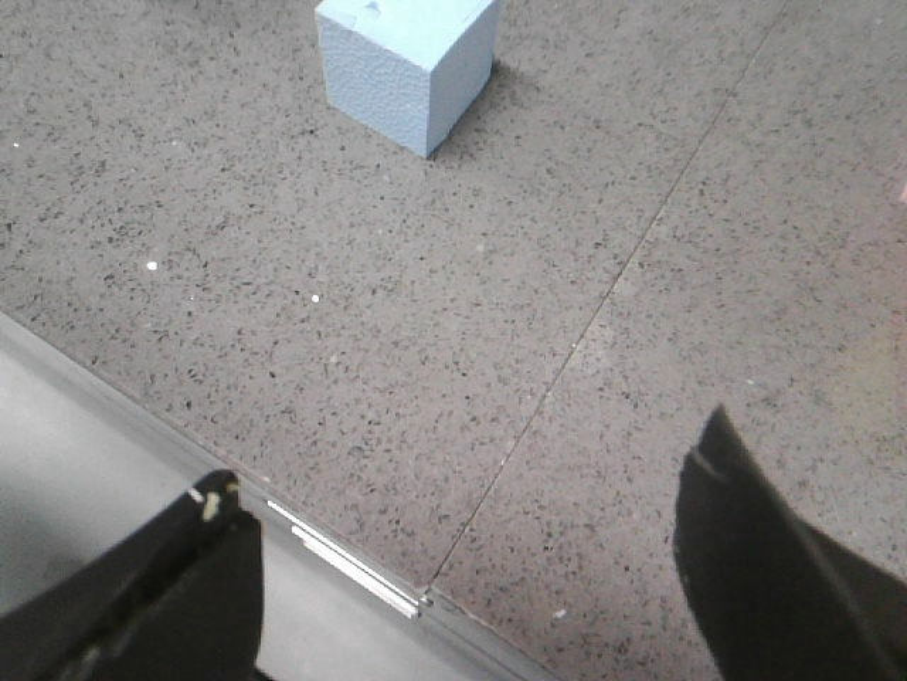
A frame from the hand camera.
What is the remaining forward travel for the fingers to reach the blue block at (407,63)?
The along-axis distance from the fingertips to the blue block at (407,63) works out to 21.6 cm.
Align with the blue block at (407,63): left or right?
For alignment with the blue block at (407,63), the direction of travel is left.
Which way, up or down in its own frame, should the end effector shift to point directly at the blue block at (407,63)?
In gripper coordinates, the vertical direction toward the blue block at (407,63) is up.
